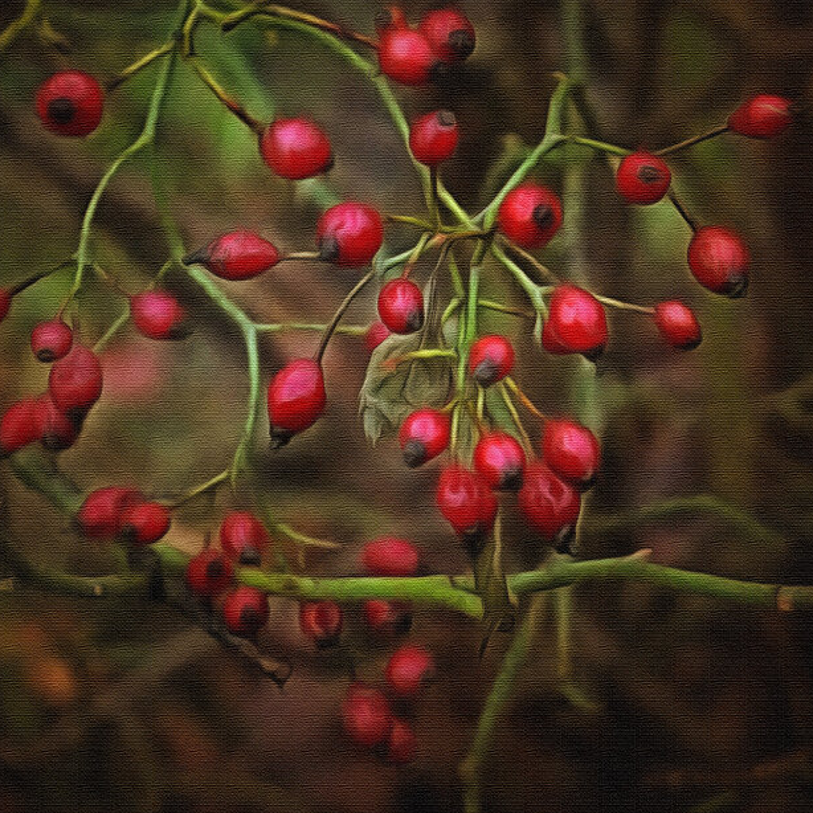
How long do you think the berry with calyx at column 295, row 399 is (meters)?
0.011
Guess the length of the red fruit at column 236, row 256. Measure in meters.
0.011
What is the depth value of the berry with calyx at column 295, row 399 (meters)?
0.169
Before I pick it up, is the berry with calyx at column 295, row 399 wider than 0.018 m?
no
